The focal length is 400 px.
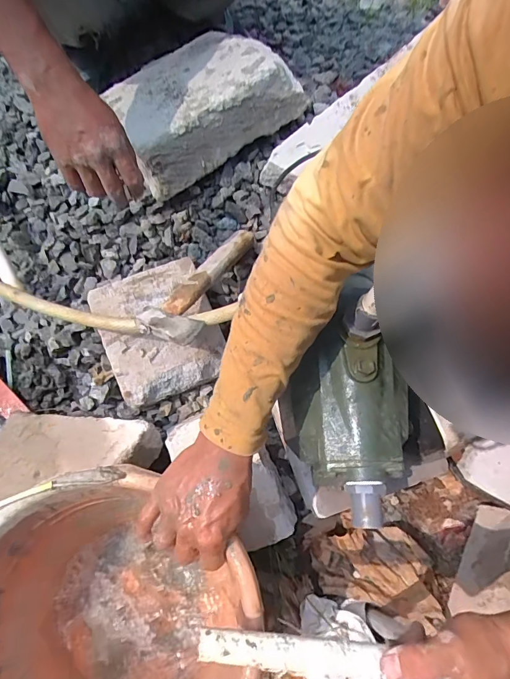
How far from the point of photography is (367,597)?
1.697 ft

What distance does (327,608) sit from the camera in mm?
520

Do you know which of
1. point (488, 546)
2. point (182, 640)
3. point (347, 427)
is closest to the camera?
point (347, 427)

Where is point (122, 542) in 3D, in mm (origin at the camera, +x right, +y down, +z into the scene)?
(-170, 262, 510)

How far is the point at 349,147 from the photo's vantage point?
10.77 inches

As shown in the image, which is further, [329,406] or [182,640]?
[182,640]

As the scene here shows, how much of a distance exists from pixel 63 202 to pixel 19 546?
528mm

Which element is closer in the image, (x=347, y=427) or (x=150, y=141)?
(x=347, y=427)

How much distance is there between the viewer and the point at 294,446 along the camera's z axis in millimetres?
443

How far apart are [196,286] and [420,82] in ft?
1.246

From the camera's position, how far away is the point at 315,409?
1.357ft

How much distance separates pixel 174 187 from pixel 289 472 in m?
0.483

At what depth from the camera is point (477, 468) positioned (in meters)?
0.569

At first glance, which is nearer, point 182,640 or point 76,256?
point 182,640

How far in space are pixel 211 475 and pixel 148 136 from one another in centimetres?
47.6

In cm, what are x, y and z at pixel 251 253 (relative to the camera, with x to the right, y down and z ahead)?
(-0.6, -14.9, 68.2)

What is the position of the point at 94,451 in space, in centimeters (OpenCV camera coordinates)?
(-21.1, 14.7, 51.8)

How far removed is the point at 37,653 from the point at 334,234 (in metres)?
0.511

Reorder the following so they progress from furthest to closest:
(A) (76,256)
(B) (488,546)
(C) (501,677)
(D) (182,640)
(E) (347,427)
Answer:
(A) (76,256), (B) (488,546), (D) (182,640), (E) (347,427), (C) (501,677)

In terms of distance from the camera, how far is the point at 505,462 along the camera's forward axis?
560mm

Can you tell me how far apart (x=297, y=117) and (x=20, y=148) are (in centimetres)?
49.6

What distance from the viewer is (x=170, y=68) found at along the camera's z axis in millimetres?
633

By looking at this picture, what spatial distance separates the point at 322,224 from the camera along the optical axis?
0.966ft
